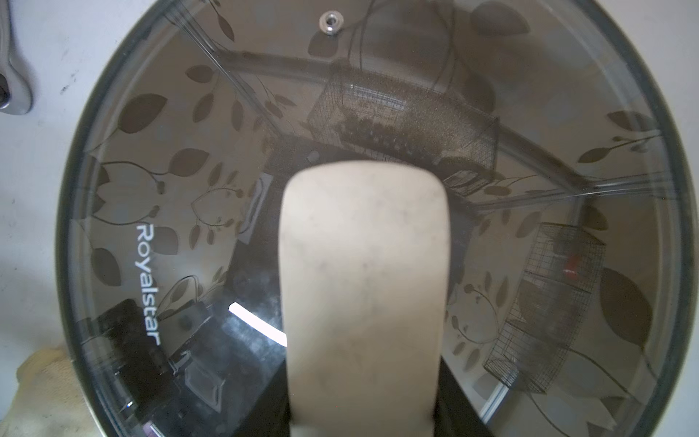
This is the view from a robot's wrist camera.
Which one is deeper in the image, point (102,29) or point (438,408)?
Of point (438,408) and point (102,29), the camera is farther from point (102,29).
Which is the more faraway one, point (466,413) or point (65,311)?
From the camera's viewpoint, the farther of point (466,413) and point (65,311) is point (65,311).
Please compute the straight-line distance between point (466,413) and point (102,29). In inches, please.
The distance separating point (466,413) and point (102,29) is roughly 14 inches.
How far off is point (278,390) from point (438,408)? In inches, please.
The real-world distance between point (438,408) and point (278,390) is approximately 2 inches.
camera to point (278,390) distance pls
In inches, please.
Looking through the camera, point (278,390) is about 3 inches away.
